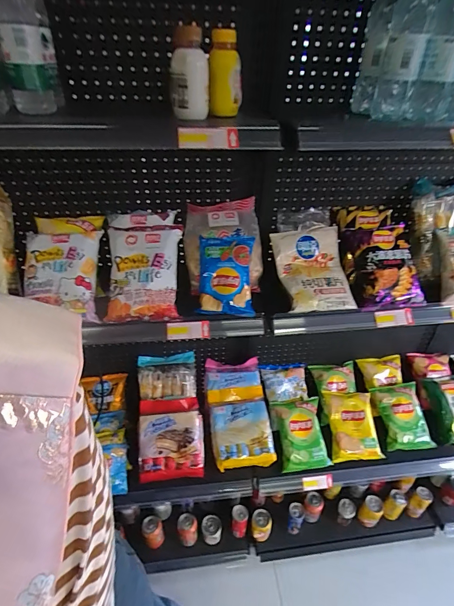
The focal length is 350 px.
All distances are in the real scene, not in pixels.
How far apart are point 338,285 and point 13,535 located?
2.529 ft

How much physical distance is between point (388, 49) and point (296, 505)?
1253 mm

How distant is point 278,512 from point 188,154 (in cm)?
124.5

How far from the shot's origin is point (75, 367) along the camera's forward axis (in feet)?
0.676

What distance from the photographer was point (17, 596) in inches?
7.10

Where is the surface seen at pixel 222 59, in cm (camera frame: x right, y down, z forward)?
(-0.7, -39.8, 56.5)

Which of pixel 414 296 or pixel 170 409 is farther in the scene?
pixel 170 409

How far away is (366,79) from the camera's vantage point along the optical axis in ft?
2.211

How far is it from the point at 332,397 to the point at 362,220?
61.2 cm

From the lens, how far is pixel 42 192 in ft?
2.591

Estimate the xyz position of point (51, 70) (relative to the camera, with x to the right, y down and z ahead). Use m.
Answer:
(-0.301, -0.398, 0.593)

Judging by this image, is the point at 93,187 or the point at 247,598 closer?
the point at 93,187

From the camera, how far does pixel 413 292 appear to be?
2.697 ft

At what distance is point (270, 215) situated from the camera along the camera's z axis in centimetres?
89.6

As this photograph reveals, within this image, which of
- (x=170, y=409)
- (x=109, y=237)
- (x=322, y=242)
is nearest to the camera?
(x=109, y=237)

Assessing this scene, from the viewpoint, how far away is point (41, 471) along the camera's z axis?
0.601 ft

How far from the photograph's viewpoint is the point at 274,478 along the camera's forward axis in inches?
41.69

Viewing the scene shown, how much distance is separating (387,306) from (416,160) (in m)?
0.378

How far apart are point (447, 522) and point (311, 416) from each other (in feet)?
2.271

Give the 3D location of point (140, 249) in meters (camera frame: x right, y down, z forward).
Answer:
(-0.196, -0.121, 0.781)

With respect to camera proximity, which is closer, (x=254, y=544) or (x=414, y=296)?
(x=414, y=296)

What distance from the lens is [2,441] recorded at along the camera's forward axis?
0.563 ft

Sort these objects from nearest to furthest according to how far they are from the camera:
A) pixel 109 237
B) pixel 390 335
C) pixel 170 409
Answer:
pixel 109 237 → pixel 170 409 → pixel 390 335
